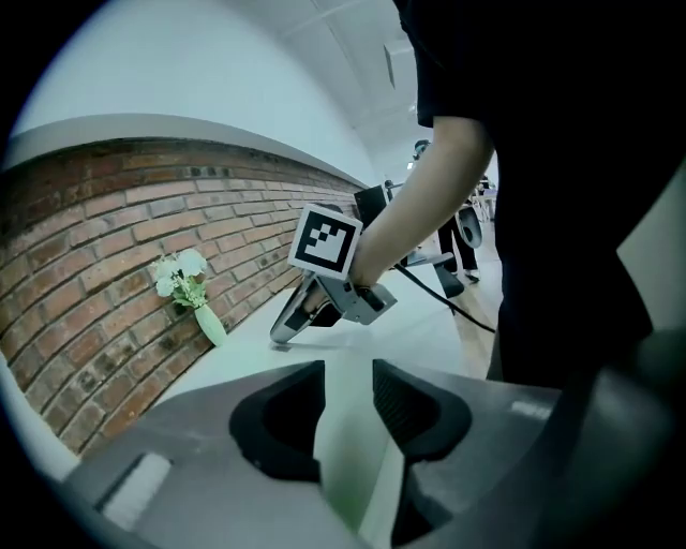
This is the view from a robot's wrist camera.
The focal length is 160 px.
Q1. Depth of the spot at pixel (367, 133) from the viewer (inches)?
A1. ~104.7 in

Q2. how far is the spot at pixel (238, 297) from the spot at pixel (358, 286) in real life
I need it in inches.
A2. ~19.7 in

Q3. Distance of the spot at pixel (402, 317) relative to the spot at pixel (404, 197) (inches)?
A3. ~8.3 in

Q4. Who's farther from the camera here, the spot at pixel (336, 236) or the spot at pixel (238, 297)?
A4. the spot at pixel (238, 297)

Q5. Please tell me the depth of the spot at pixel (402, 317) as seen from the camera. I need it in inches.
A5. ~11.4 in

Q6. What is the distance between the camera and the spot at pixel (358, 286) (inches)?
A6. ~7.9 in

